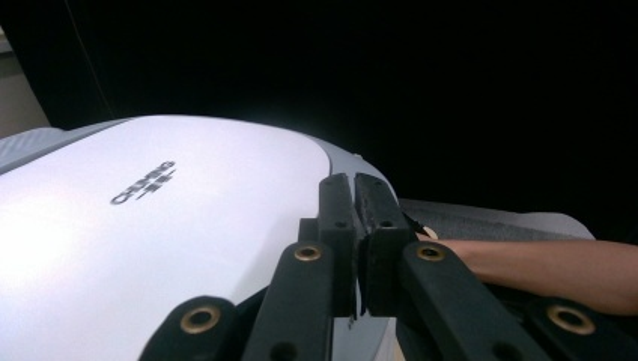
Q: Work out how far the spot at pixel x=107, y=91 is from the camera's viewpoint. (Unit: meters) Tell me briefly.
A: Approximately 1.43 m.
Q: Of the spot at pixel x=68, y=39 and the spot at pixel x=422, y=301, which has the smaller depth? Answer in a sentence.
A: The spot at pixel x=422, y=301 is the nearer one.
Q: Which is the more distant of the spot at pixel x=295, y=254 and the spot at pixel x=133, y=47? Tell me briefly.
A: Probably the spot at pixel x=133, y=47.
Q: depth of the spot at pixel x=86, y=86
(Unit: meters) Tell me briefly.
A: About 1.36 m from the camera.
Q: So is the spot at pixel x=57, y=77 further from the camera than 0.61 m, would you say? (yes/no)
A: yes
Q: Find the real distance, not the image one, between the spot at pixel x=295, y=254 and the spot at pixel x=68, y=39. (Unit: meters) Answer in a sentence.
A: I'd say 1.63 m.
Q: What distance is there between the spot at pixel x=57, y=77 and the spot at pixel x=133, y=47? (Unit: meters) Tell me briefly.
A: Estimated: 0.30 m.
